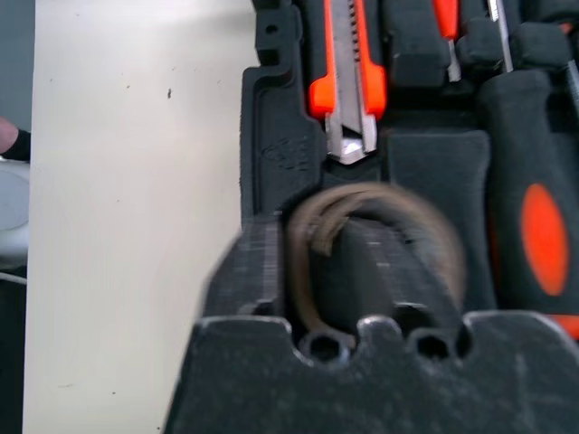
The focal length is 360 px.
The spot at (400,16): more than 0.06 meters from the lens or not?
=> yes
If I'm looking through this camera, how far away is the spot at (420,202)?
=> 0.115 meters
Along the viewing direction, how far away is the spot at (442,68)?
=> 0.132 meters
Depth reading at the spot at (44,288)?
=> 0.136 meters
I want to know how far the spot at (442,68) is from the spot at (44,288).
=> 0.171 meters
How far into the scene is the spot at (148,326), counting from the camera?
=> 0.130 meters
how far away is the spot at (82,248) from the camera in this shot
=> 0.140 meters
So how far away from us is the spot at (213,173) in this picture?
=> 0.147 meters
